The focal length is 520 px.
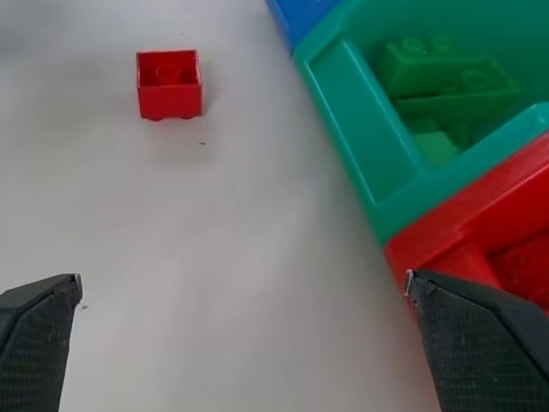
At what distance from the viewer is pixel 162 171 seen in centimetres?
25.2

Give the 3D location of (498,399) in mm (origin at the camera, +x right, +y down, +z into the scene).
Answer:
(31, 27, 73)

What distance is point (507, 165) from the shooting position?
0.547 ft

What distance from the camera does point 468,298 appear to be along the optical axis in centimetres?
8.4

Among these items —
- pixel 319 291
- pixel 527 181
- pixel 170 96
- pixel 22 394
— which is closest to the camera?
pixel 22 394

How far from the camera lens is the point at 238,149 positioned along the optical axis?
0.266 meters

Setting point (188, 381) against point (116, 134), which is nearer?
point (188, 381)

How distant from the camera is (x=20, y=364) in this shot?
0.219 feet

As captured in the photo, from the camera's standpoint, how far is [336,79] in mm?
242

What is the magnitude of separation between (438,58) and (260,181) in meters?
0.098

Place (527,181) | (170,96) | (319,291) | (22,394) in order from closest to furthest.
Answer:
(22,394), (527,181), (319,291), (170,96)

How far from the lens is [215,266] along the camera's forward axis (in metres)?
0.217

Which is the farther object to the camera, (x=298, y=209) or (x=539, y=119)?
(x=298, y=209)

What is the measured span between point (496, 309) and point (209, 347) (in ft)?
0.434

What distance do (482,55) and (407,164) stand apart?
0.123 m

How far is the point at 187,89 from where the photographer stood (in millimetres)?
260

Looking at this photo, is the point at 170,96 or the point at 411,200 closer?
the point at 411,200

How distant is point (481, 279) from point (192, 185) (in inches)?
5.34

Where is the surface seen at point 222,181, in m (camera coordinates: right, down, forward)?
(-0.025, -0.012, 0.250)

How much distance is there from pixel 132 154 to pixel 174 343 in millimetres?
108

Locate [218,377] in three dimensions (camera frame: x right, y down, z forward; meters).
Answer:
(-0.020, 0.062, 0.183)

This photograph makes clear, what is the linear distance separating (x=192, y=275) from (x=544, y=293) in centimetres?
12.8

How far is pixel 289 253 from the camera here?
8.84 inches
